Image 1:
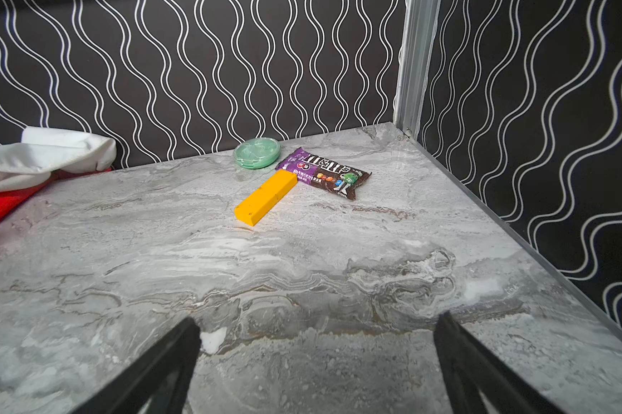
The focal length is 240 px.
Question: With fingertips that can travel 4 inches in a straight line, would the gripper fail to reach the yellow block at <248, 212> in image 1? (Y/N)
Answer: Y

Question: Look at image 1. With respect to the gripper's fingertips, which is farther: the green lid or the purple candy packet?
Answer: the green lid

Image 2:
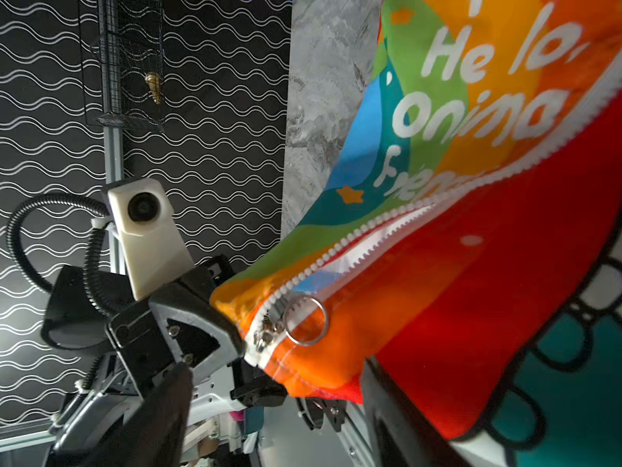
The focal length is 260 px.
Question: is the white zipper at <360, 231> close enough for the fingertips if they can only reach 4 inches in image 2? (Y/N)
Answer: Y

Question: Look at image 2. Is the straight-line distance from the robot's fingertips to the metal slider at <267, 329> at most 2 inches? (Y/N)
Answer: Y

